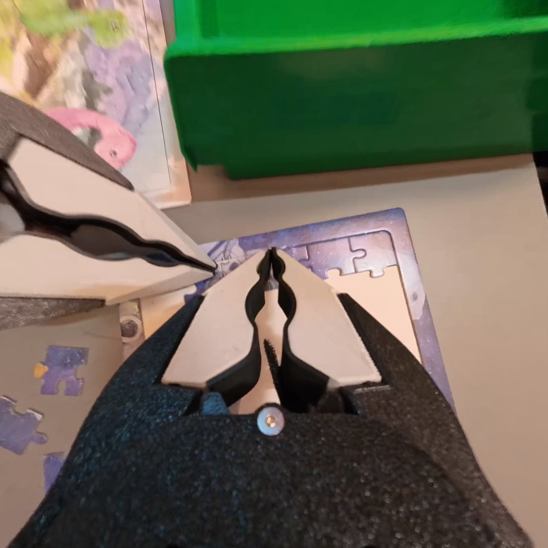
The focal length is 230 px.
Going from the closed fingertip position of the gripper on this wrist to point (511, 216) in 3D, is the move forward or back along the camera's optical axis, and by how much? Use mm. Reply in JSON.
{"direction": "forward", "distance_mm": 21}

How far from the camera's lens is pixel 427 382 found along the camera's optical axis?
2.49 inches

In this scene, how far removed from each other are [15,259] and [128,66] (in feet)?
0.59

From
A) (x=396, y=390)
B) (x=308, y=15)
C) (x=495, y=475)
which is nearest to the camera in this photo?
(x=396, y=390)

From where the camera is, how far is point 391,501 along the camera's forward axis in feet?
0.13

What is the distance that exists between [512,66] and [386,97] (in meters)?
0.04

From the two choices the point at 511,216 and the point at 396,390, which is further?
the point at 511,216

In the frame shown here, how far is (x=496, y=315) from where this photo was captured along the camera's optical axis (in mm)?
165

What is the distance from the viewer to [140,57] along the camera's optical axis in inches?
7.08

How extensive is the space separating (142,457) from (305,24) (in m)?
0.28

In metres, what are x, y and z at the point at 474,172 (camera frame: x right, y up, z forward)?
(0.153, 0.078, 0.176)

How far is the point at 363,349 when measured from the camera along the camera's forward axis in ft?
0.24

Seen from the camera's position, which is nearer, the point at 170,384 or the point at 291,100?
the point at 170,384

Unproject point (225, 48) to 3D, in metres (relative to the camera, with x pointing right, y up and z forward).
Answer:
(-0.015, 0.070, 0.071)

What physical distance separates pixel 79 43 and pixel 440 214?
308 millimetres

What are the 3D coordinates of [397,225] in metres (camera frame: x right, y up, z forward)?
(0.092, 0.036, 0.171)

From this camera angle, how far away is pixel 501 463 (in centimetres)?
15.4

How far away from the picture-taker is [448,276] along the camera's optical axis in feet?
0.55

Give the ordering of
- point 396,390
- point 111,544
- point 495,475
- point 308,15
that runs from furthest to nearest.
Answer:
point 308,15, point 495,475, point 396,390, point 111,544

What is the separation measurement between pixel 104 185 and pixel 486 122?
20.3 centimetres

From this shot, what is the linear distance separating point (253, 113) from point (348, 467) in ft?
0.41

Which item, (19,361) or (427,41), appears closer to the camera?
(427,41)

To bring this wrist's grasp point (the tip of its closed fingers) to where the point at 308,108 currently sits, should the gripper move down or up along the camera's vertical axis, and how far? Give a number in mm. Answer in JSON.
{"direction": "up", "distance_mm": 58}

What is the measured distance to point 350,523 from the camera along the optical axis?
0.126ft

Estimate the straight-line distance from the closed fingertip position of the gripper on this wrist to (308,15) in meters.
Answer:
0.20

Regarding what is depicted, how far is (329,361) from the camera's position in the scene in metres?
0.07

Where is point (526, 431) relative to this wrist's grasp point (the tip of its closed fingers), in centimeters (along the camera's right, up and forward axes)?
(17.3, -12.3, 0.5)
